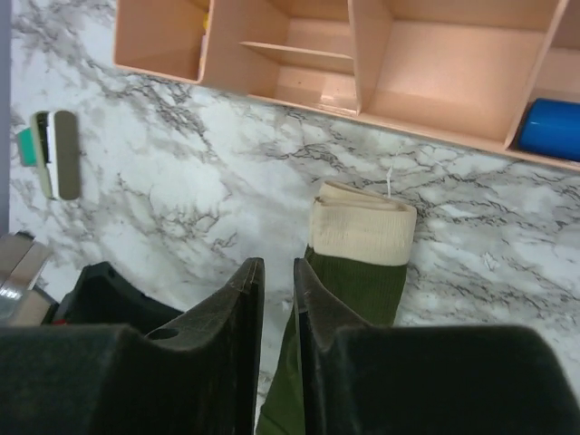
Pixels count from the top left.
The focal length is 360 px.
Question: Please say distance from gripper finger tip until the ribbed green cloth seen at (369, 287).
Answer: 0.111 m

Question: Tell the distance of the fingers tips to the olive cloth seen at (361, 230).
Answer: 0.094 m

